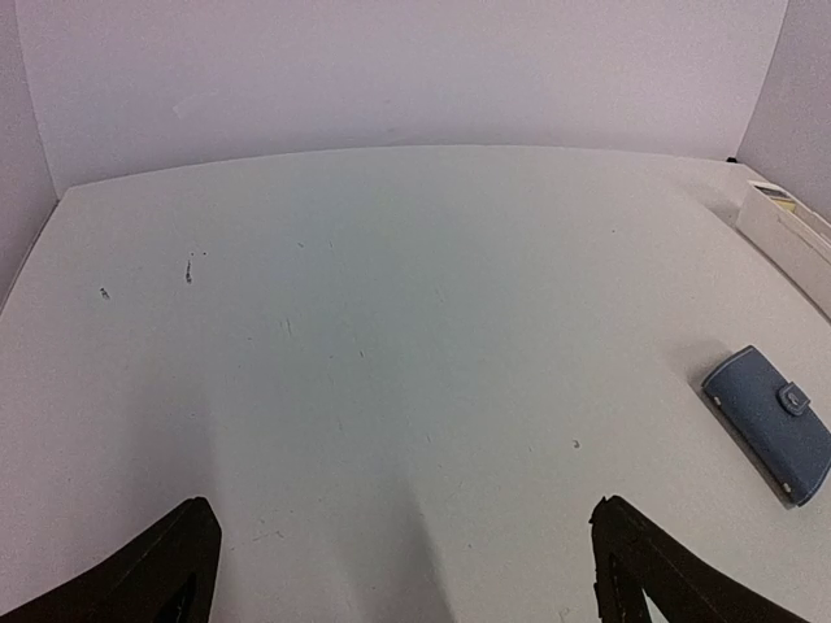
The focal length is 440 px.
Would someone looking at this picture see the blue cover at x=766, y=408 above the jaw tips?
Yes.
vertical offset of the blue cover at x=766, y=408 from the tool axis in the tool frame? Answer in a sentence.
The up/down move of the end effector in its own frame that lines it up with the blue cover at x=766, y=408 is 5.9 cm down.
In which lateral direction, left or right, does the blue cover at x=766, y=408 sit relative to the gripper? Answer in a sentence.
Relative to my fingers, the blue cover at x=766, y=408 is on my right.
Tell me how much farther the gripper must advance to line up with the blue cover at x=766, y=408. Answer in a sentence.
The forward offset of the blue cover at x=766, y=408 from the gripper's fingertips along the gripper's pointing direction is 9.7 cm.
